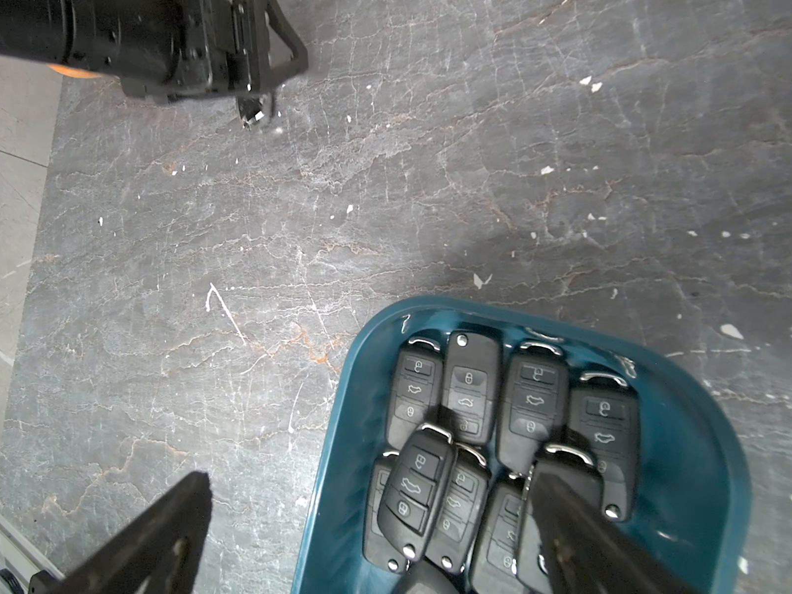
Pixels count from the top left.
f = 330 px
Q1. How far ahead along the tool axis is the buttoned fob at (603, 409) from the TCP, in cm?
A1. Around 6.8 cm forward.

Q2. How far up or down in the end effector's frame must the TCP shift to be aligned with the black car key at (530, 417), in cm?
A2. The gripper should go 5.0 cm down.

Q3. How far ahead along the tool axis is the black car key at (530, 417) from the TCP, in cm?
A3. Around 7.6 cm forward.

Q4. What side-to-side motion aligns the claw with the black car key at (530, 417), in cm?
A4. 8.5 cm to the right, approximately.

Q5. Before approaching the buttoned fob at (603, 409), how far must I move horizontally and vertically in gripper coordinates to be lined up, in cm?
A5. It's 11.7 cm to the right and 3.7 cm down in the gripper's frame.

